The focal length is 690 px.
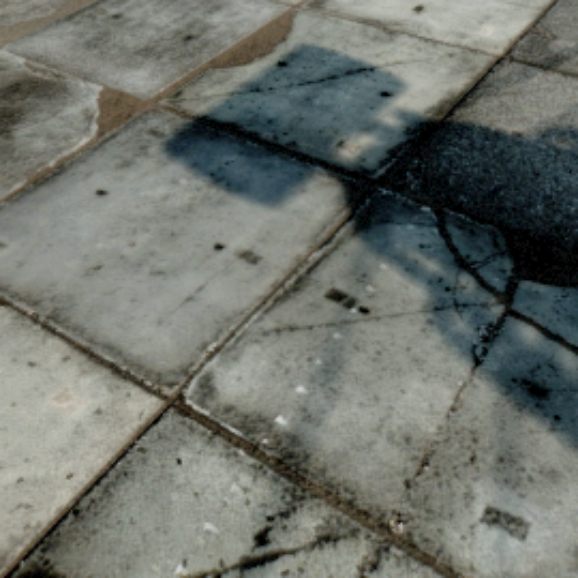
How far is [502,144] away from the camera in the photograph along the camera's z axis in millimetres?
4656

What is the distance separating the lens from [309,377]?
3437 millimetres

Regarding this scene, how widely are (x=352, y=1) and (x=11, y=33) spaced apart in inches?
127

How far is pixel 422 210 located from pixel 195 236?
1420mm

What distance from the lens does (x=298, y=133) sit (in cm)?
493

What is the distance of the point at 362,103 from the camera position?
16.9ft

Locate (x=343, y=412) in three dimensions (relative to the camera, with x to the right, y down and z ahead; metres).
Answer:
(0.27, 0.57, 3.28)

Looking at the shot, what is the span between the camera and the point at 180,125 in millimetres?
5120

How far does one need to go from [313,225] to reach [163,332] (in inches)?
45.0

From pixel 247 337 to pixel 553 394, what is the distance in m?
1.55

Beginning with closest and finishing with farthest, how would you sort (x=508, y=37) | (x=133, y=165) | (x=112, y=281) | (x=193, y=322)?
(x=193, y=322), (x=112, y=281), (x=133, y=165), (x=508, y=37)

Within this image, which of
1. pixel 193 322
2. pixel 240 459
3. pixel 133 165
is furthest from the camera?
pixel 133 165

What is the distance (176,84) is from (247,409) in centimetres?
324

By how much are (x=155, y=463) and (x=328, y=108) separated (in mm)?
3056

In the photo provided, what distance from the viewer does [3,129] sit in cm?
526

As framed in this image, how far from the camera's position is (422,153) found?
183 inches

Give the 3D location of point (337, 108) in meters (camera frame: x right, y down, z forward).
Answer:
(0.38, -1.40, 5.13)

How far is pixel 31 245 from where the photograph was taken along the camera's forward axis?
4.30 metres

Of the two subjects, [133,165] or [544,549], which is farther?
[133,165]

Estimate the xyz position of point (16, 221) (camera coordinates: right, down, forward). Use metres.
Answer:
(-1.74, -0.45, 4.47)

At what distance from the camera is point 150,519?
118 inches

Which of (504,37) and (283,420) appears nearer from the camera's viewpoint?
(283,420)

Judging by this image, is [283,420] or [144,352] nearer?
[283,420]
